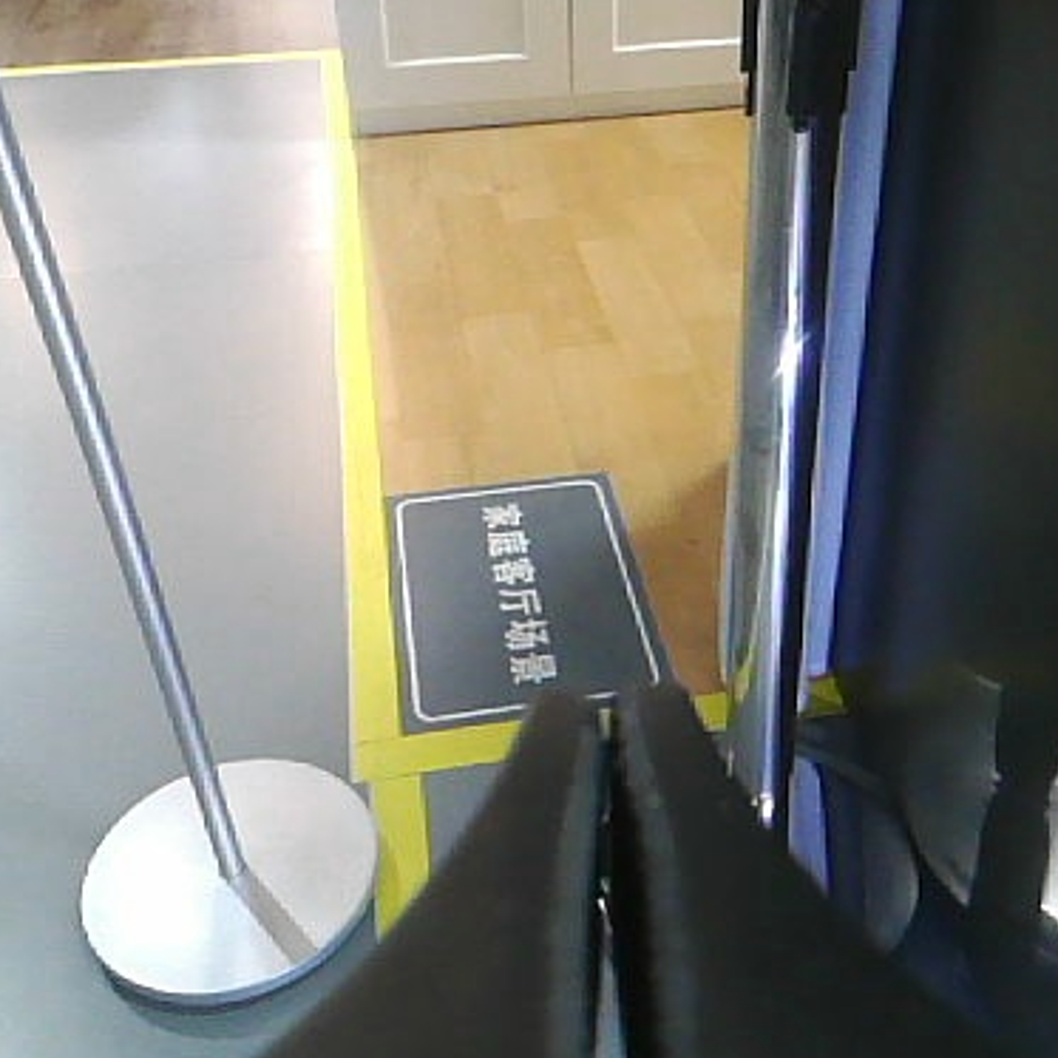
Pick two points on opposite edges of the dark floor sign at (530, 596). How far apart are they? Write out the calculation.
True size: about 29.5 cm
Endpoints: (398, 615), (639, 581)
Apparent size = sqrt((639 - 398)^2 + (615 - 581)^2) = 243 px
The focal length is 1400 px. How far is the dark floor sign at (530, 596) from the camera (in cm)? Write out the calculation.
Distance from the camera = focal length * true size / apparent size = 1400 * 29.5 / 243 = 170.0 cm
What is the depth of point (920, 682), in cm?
126.4
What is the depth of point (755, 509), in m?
1.078
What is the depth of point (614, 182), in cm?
277.7
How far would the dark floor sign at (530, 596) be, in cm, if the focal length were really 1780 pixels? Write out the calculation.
Distance from the camera = focal length * true size / apparent size = 1780 * 29.5 / 243 = 216.1 cm
